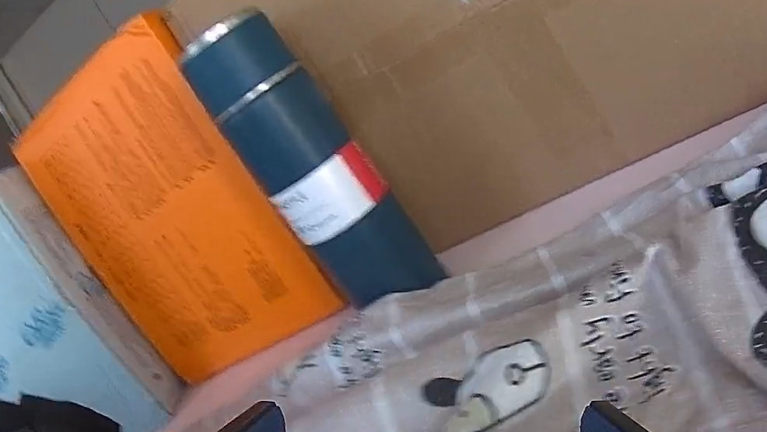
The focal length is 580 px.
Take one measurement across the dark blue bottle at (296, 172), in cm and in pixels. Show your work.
True size ~ 6.0 cm
Edge pixels: (267, 194), (349, 136)
Size in the image = sqrt((349 - 267)**2 + (194 - 136)**2) = 100 px
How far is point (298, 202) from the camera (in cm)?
33.5
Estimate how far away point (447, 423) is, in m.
0.231
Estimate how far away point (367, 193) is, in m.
0.343
